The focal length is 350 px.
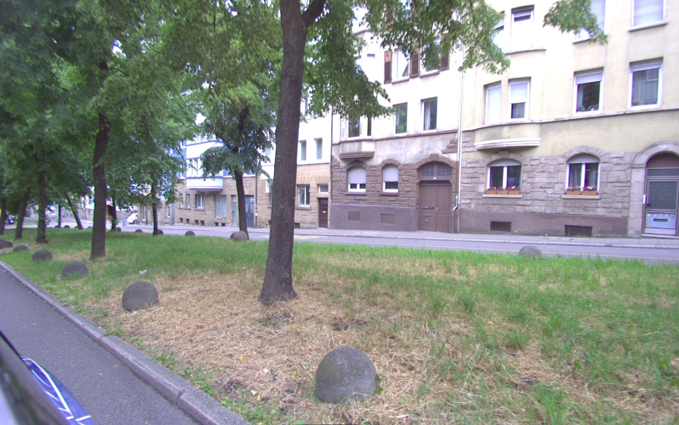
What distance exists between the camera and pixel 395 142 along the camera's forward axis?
20.6m

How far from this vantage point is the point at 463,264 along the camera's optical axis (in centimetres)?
667

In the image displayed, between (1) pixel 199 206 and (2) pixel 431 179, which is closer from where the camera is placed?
(2) pixel 431 179

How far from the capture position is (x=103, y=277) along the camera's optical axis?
24.1 ft

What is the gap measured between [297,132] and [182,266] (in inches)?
195

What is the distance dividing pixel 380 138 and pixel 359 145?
1.36 meters

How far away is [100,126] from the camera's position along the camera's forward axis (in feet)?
32.4

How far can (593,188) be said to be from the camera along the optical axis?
14478 millimetres

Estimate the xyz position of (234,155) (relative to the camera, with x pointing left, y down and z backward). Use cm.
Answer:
(374, -202, -1321)

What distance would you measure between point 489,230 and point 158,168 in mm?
16195

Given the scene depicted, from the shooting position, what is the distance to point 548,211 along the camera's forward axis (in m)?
15.5

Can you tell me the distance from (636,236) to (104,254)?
60.7 feet

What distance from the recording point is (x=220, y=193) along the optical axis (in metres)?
33.6

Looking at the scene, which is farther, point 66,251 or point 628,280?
point 66,251

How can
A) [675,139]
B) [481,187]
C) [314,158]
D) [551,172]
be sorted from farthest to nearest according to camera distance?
[314,158] > [481,187] > [551,172] > [675,139]

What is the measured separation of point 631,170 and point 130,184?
77.3 ft

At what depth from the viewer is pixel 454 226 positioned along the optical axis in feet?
60.0

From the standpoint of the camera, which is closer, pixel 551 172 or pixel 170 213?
pixel 551 172

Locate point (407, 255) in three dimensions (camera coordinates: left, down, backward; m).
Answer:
(-1.66, 0.98, -7.99)

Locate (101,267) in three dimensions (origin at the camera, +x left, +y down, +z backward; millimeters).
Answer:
(5735, 1340, -8704)

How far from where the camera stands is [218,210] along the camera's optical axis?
114 ft

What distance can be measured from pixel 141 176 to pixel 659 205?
21.5 meters

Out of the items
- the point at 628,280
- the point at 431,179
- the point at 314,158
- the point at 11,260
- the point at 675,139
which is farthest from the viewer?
the point at 314,158
